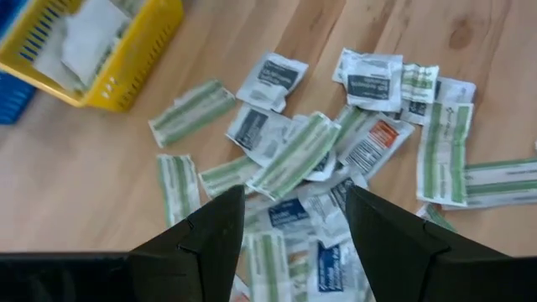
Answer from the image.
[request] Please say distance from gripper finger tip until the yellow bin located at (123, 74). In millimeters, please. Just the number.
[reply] 214
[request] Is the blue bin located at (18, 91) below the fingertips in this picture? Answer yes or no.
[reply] No.
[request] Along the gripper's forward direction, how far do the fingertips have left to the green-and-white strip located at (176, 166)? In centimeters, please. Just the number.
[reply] 13.4
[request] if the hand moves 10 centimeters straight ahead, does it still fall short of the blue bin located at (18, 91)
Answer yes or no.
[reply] Yes.
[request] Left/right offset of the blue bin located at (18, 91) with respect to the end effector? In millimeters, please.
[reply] 270 left
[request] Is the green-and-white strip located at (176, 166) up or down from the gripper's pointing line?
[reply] down
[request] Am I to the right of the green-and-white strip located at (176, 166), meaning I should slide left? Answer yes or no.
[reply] Yes.
